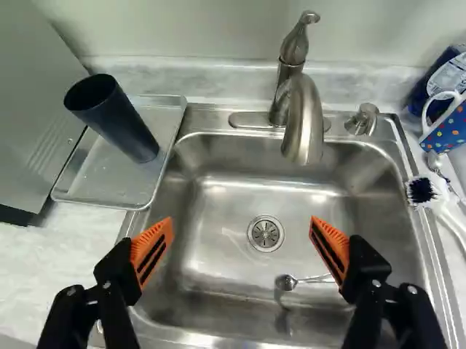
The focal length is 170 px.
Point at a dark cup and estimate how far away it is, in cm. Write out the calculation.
Pixel: (115, 118)
Edge pixels: (102, 136), (130, 102)
Span in the image = √((130 - 102)² + (136 - 102)²) = 44 px
Physical span ≈ 8.1 cm
Depth = focal length × physical span / span in the image = 170 × 8.1 / 44 = 31.3 cm
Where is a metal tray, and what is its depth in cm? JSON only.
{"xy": [102, 180], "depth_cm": 40.0}
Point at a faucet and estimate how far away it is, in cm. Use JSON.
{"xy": [303, 116], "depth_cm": 20.3}
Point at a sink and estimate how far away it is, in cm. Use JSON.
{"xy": [212, 239], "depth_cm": 54.1}
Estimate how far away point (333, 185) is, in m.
0.560
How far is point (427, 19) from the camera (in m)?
0.311
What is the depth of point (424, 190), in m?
0.322
